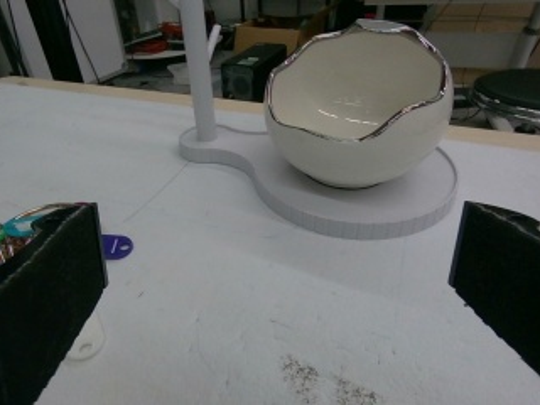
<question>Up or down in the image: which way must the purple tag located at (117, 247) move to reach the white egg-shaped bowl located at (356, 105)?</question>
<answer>up</answer>
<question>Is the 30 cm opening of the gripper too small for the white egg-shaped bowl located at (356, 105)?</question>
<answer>no</answer>
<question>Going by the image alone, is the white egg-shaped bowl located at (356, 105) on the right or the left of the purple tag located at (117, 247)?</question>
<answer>right</answer>
